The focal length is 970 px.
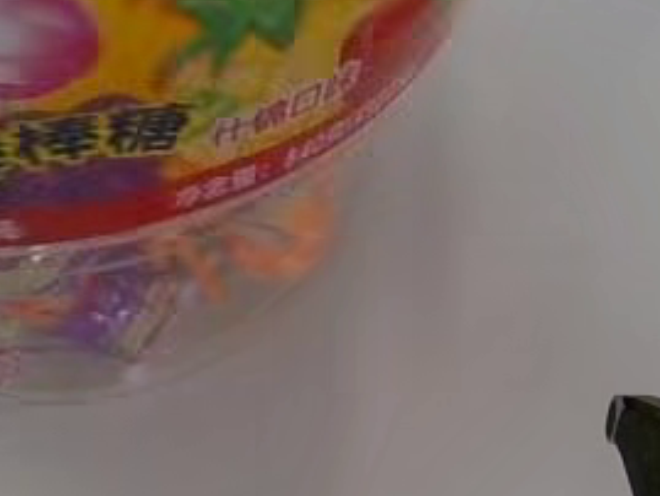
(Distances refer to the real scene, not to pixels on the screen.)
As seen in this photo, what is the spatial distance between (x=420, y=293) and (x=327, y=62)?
11.6 cm

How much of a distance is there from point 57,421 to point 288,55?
114 millimetres

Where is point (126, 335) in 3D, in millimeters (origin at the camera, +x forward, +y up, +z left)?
(187, -17, 40)

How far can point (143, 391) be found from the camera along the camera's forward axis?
196 millimetres

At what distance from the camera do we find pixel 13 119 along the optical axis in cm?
9.7

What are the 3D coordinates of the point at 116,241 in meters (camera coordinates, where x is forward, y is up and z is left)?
(0.127, 0.001, 0.028)

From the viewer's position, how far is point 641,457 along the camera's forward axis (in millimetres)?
99

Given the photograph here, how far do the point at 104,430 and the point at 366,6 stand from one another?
0.386ft

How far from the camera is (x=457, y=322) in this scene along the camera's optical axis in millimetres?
216

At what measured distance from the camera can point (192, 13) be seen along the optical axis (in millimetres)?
93

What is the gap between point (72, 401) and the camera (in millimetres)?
192

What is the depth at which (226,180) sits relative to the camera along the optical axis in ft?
0.39

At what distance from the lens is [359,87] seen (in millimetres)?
116

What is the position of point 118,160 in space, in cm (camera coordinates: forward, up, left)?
(10.7, 1.0, 2.4)

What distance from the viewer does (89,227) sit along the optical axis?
117 millimetres
